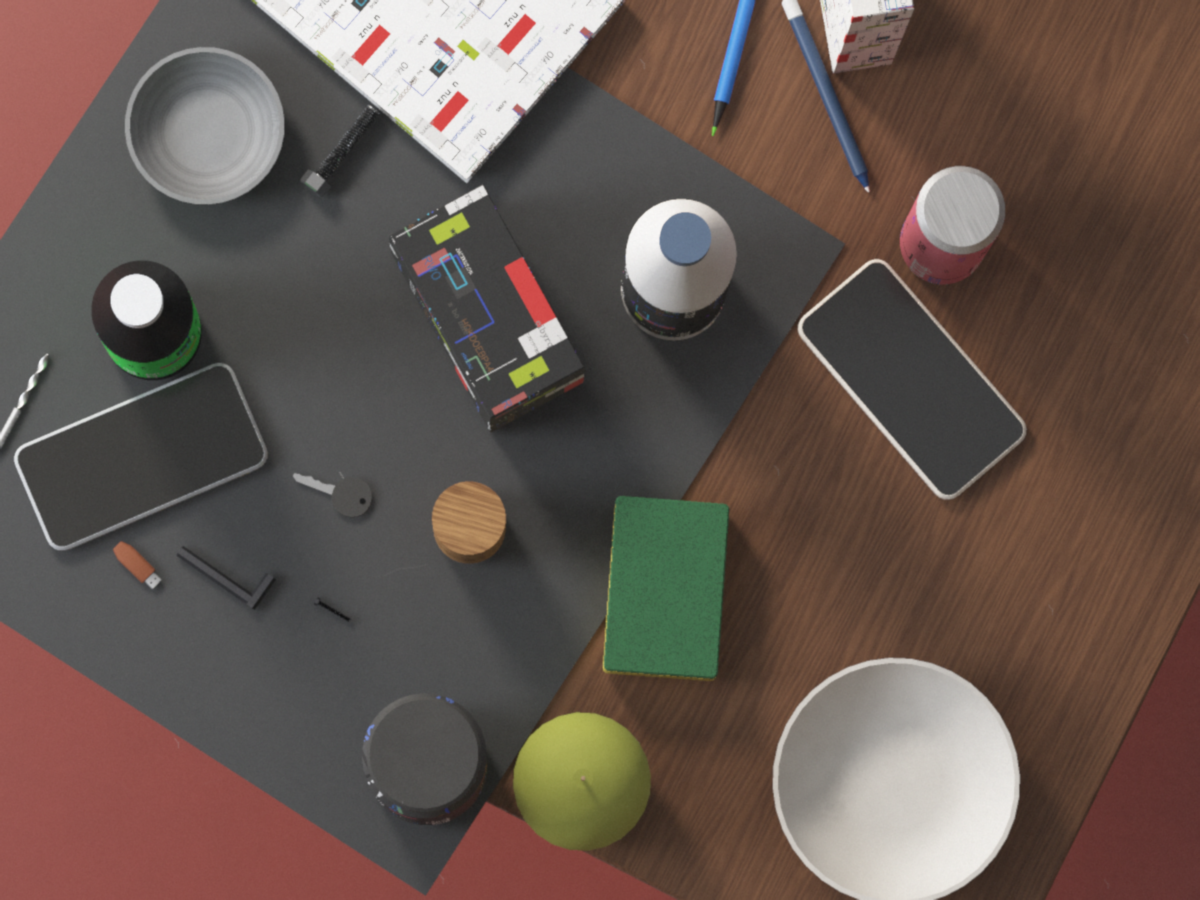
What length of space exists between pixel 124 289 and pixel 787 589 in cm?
45.5

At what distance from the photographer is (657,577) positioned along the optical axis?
10.121ft

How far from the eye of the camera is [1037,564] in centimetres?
312.1

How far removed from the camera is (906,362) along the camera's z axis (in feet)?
10.25

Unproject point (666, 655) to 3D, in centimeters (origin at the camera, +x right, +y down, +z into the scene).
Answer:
(4.0, 12.5, 308.0)

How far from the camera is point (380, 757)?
295.9 cm

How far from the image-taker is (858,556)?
3.12 metres

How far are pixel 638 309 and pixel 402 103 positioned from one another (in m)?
0.20

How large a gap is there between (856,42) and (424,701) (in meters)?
0.48

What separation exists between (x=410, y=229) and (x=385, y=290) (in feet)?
0.27

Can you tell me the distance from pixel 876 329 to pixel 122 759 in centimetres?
87.6

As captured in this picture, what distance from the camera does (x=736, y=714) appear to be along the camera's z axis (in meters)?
3.11

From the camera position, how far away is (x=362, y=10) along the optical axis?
3.13 meters

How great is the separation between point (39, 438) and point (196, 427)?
0.10m

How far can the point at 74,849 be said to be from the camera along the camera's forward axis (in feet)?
12.30

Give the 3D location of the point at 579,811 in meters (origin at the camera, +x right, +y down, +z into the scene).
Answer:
(-0.012, 0.216, 3.026)

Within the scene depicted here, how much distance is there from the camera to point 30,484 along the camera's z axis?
3.10 meters

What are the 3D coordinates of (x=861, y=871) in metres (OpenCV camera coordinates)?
(0.159, 0.257, 3.084)
